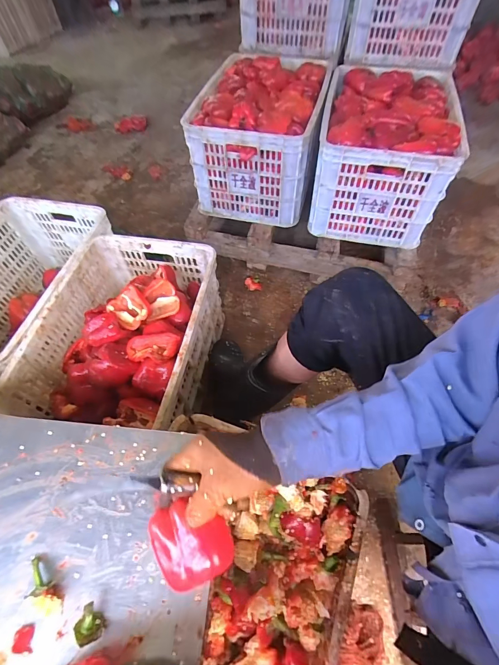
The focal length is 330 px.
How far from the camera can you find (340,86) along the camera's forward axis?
1087 mm

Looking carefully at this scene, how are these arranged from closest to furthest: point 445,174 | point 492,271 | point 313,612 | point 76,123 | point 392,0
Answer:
point 313,612
point 445,174
point 392,0
point 492,271
point 76,123

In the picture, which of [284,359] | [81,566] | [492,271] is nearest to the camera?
[81,566]

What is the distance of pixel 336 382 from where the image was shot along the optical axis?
94.2cm

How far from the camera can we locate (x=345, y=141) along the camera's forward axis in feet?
2.74

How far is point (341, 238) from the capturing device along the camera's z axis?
1.05 meters

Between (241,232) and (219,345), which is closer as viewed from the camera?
(219,345)

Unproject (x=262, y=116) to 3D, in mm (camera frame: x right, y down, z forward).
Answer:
(35, -597, 912)

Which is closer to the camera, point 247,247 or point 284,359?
point 284,359

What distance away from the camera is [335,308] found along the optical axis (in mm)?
588

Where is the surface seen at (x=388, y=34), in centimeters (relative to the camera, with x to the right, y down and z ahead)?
(43.0, -92.2, 102.0)

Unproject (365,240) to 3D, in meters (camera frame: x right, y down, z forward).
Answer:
(0.365, -0.290, 1.041)

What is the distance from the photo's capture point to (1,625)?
0.38m

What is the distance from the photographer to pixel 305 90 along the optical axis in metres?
0.99

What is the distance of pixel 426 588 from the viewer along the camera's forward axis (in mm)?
383

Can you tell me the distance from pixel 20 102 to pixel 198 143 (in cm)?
149.1

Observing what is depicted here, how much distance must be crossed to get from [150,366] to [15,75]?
6.167 ft

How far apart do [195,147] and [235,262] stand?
1.306 ft

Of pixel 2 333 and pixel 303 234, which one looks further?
pixel 303 234

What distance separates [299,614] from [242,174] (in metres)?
1.02

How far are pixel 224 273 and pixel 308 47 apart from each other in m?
0.90

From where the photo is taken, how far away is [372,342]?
55.3 cm

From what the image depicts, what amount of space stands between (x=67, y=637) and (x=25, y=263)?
107.8cm
